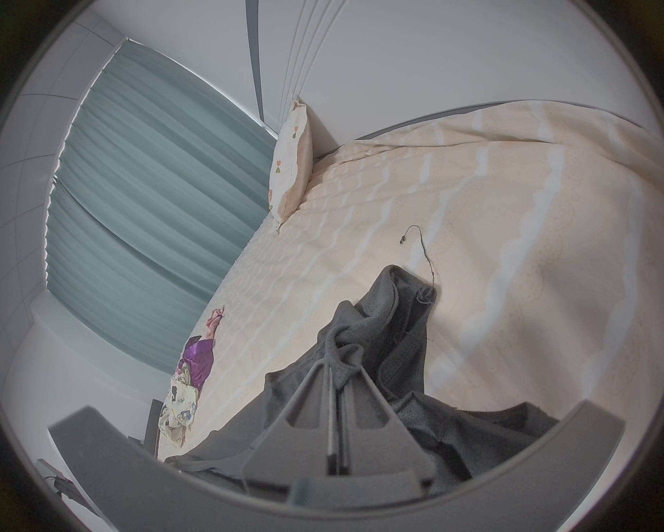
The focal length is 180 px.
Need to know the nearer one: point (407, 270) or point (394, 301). point (394, 301)
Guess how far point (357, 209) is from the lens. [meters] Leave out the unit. 0.273
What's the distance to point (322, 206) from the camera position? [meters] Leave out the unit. 0.418
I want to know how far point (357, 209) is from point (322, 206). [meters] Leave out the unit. 0.166
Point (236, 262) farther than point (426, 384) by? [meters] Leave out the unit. 0.985
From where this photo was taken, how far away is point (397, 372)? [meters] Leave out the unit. 0.102
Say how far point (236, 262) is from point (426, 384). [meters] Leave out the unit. 1.196
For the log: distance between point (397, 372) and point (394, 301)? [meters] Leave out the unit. 0.048
